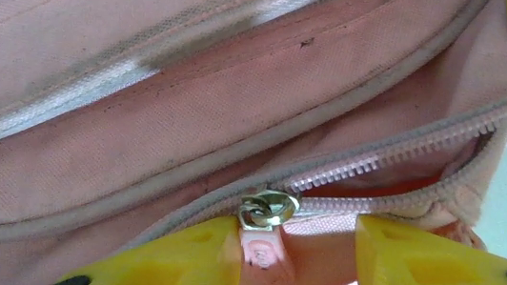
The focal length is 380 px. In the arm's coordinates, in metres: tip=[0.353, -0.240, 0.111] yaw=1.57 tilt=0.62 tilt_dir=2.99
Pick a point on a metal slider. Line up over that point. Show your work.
Metal slider: at (269, 207)
Where the gripper would land: (296, 228)
Offset right in the image ≈ -0.008 m
Offset up in the image ≈ 0.008 m
Image right, in the arm's axes = (cos(yaw), sin(yaw)) = (cos(1.57), sin(1.57)) = (0.001, 1.000)
Image up, in the arm's axes = (-sin(yaw), cos(yaw)) = (-1.000, 0.001)
Move = offset right · image right + offset up · image up = -0.008 · (0.001, 1.000) + 0.008 · (-1.000, 0.001) = (-0.008, -0.008) m
New position = tip + move = (0.353, -0.240) + (-0.008, -0.008) = (0.345, -0.248) m
Length of the move = √((-0.008)² + (-0.008)²) = 0.011 m
Already lined up (within 0.02 m)? 0.011 < 0.02, so yes
